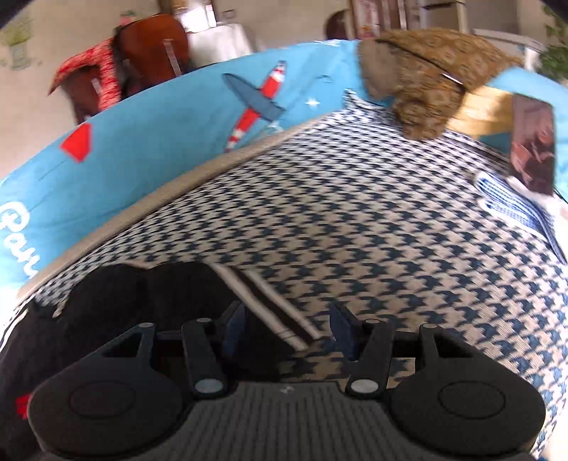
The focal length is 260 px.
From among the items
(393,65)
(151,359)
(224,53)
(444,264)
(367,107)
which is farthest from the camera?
(224,53)

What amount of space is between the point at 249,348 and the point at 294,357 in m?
0.033

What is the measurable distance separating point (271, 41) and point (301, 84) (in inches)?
113.72

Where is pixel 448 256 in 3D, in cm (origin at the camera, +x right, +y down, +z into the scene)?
(14.7, 0.9, 20.6)

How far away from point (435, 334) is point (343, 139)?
1.261ft

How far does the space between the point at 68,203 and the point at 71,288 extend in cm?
13.5

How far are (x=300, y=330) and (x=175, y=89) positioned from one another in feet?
1.297

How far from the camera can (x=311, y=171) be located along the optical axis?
33.8 cm

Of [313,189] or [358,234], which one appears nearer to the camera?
[358,234]

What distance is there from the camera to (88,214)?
1.047 feet

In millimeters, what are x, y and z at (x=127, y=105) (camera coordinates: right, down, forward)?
(-244, -217, 312)

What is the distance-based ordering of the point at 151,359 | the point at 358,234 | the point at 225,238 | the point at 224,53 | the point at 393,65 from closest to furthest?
the point at 151,359
the point at 358,234
the point at 225,238
the point at 393,65
the point at 224,53

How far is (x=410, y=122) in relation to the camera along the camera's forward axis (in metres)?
0.357

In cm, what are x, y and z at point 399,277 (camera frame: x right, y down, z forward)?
(9.4, 2.6, 20.5)

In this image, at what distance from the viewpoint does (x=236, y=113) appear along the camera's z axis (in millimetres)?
401

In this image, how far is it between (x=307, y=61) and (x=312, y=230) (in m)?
0.387

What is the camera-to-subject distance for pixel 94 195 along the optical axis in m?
0.319

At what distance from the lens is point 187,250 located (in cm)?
27.3

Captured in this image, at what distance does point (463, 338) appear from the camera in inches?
6.04

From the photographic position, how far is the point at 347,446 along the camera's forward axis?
0.038 m

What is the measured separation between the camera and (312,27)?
2.458 meters

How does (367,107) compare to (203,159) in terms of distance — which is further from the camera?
(367,107)

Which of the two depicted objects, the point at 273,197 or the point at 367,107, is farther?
the point at 367,107
